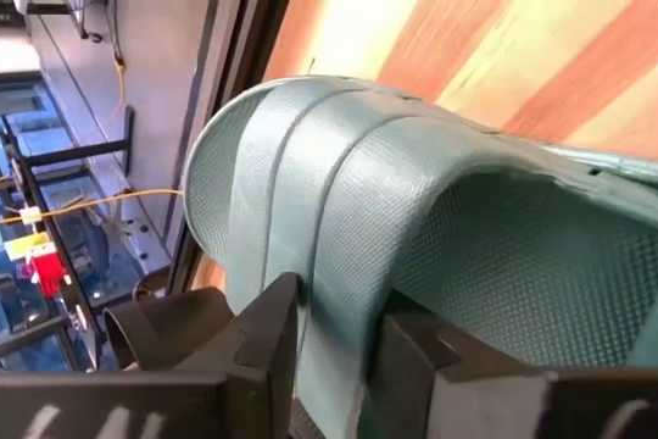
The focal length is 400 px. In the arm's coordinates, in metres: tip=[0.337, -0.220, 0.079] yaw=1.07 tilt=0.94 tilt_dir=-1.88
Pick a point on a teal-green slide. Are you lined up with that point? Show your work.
Teal-green slide: pixel (356, 190)
Going straight down, the gripper lands at: (332, 288)
Offset right in the picture ≈ 0.005 m
Offset up in the picture ≈ 0.031 m
Picture right, in the arm's axes = (cos(yaw), sin(yaw)) = (cos(1.07), sin(1.07)) = (0.480, 0.877)
Picture up, in the arm's axes = (-sin(yaw), cos(yaw)) = (-0.877, 0.480)
Move = offset right × picture right + offset up × picture up = 0.005 × (0.480, 0.877) + 0.031 × (-0.877, 0.480) = (-0.025, 0.019) m
Goal = tip + move = (0.337, -0.220) + (-0.025, 0.019) = (0.312, -0.201) m
Length of the move = √((-0.025)² + 0.019²) = 0.031 m
Lined up (within 0.02 m)? 0.031 ≥ 0.02, so no
